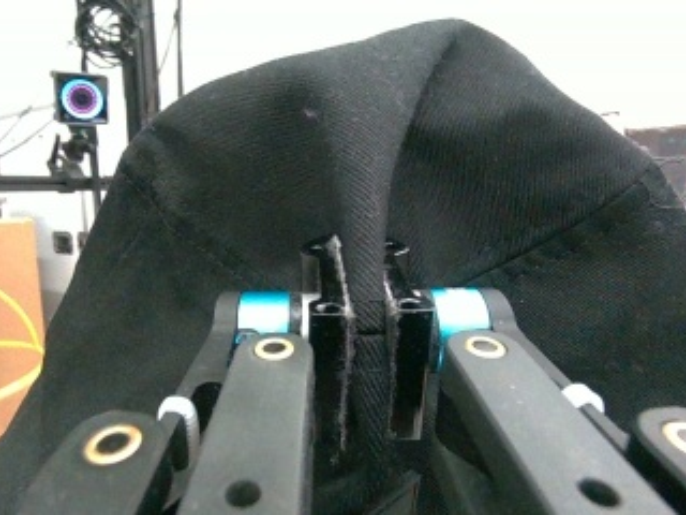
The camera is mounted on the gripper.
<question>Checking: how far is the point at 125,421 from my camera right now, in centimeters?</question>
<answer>5.6</answer>
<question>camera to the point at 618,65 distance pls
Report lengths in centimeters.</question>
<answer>165.8</answer>
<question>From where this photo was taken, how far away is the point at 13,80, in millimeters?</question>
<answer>2214</answer>
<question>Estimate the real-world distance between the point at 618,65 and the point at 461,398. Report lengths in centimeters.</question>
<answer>195.2</answer>
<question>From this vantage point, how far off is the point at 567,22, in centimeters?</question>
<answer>166.8</answer>
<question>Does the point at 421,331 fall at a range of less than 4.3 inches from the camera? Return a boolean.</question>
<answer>true</answer>
